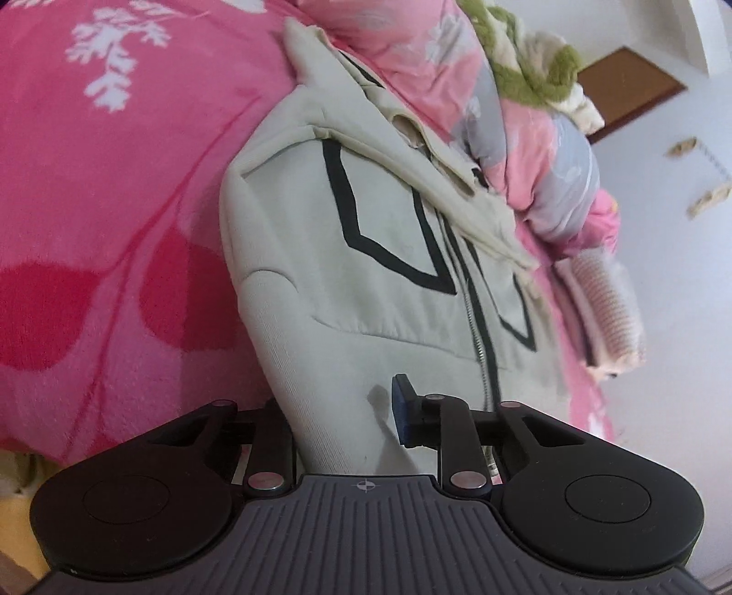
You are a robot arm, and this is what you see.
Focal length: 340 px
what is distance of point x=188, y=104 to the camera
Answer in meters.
0.154 meters.
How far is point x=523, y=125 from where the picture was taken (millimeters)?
551 millimeters.
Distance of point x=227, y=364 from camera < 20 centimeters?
Yes.
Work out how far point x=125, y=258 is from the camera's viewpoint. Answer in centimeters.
10.5 centimeters.
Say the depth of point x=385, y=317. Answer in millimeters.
185 millimeters.
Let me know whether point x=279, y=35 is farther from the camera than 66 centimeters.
No.
